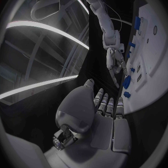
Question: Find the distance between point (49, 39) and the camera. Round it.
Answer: 5 feet

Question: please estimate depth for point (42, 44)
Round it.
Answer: 4 feet

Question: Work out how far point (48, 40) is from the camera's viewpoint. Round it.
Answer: 5 feet

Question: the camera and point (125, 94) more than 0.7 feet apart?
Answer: no

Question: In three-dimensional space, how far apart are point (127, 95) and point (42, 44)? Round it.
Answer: 8 feet

